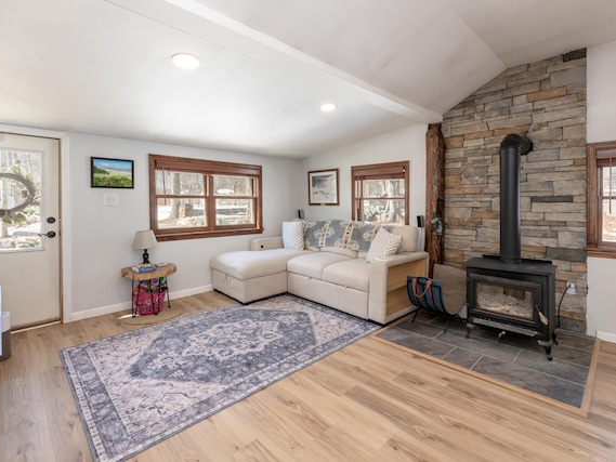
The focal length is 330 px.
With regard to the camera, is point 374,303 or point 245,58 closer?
point 245,58

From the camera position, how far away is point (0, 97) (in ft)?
8.63

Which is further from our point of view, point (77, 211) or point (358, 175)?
point (358, 175)

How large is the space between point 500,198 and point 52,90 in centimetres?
382

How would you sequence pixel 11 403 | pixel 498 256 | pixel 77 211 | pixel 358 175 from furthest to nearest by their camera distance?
pixel 358 175 → pixel 77 211 → pixel 498 256 → pixel 11 403

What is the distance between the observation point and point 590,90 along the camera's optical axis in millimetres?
2806

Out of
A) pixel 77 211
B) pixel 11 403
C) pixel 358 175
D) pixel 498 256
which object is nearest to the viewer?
pixel 11 403

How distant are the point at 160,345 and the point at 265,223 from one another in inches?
109

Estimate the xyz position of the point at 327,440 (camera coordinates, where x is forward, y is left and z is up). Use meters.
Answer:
(1.76, -0.11, -1.13)

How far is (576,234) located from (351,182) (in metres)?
2.78

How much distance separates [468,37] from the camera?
2.57 metres

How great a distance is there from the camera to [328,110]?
11.4 ft

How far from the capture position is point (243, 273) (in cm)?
403

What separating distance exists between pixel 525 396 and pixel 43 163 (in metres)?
4.77

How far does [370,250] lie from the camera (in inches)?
152

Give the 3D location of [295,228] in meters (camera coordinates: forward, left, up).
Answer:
(5.05, 0.19, 0.03)

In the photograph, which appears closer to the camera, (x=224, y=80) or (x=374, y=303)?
(x=224, y=80)

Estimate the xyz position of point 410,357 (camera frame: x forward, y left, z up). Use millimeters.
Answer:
(2654, -849, -1040)

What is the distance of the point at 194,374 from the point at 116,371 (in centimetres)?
62

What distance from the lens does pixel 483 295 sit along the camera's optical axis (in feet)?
9.62

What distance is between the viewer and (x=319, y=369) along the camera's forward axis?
250cm

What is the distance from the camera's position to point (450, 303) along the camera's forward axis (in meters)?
3.15

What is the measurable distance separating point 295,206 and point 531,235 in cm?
365
